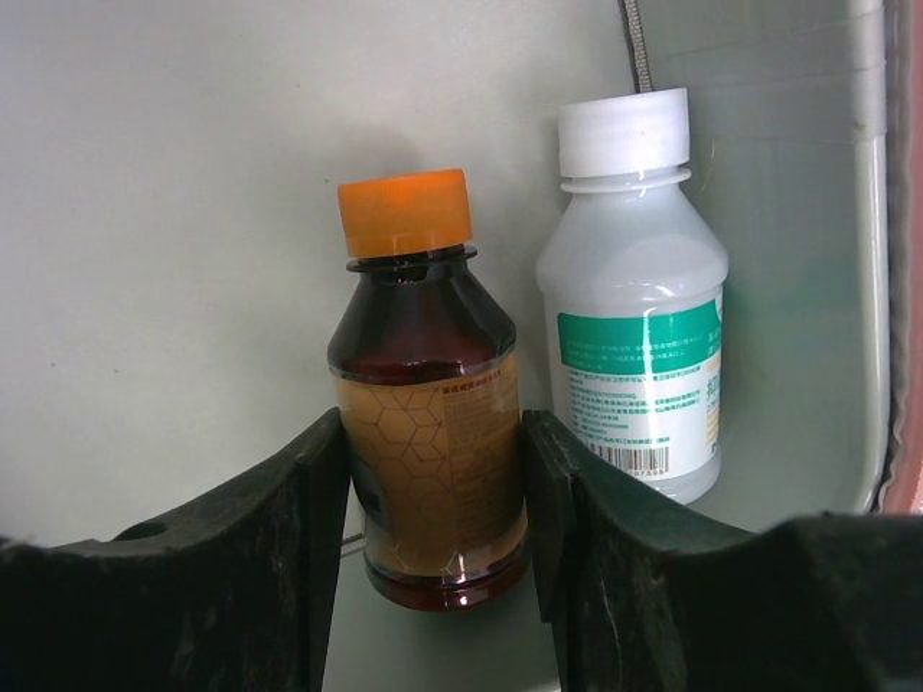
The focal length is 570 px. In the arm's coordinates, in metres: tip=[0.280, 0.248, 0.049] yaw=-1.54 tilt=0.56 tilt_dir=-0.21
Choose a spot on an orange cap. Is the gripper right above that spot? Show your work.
Orange cap: pixel (418, 212)
Going straight down, the gripper lands at: (438, 418)
Offset right in the image ≈ -0.005 m
Offset up in the image ≈ 0.055 m
Image right, in the arm's axes = (cos(yaw), sin(yaw)) = (cos(-1.54), sin(-1.54)) = (0.031, -1.000)
Image up, in the arm's axes = (-sin(yaw), cos(yaw)) = (1.000, 0.031)
Move = offset right * image right + offset up * image up = -0.005 * (0.031, -1.000) + 0.055 * (1.000, 0.031) = (0.055, 0.007) m
New position = tip + move = (0.280, 0.248) + (0.055, 0.007) = (0.335, 0.255) m
Length of the move = sqrt(0.055^2 + 0.007^2) = 0.055 m
Lined up (within 0.02 m)? 0.055 >= 0.02, so no
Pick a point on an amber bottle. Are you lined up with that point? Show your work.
Amber bottle: pixel (421, 356)
Going straight down, the gripper lands at: (438, 418)
Offset right in the image ≈ -0.006 m
Offset up in the image ≈ 0.027 m
Image right, in the arm's axes = (cos(yaw), sin(yaw)) = (cos(-1.54), sin(-1.54)) = (0.031, -1.000)
Image up, in the arm's axes = (-sin(yaw), cos(yaw)) = (1.000, 0.031)
Move = offset right * image right + offset up * image up = -0.006 * (0.031, -1.000) + 0.027 * (1.000, 0.031) = (0.027, 0.007) m
New position = tip + move = (0.280, 0.248) + (0.027, 0.007) = (0.307, 0.255) m
Length of the move = sqrt(0.027^2 + 0.007^2) = 0.028 m
Lined up (within 0.02 m)? 0.028 >= 0.02, so no
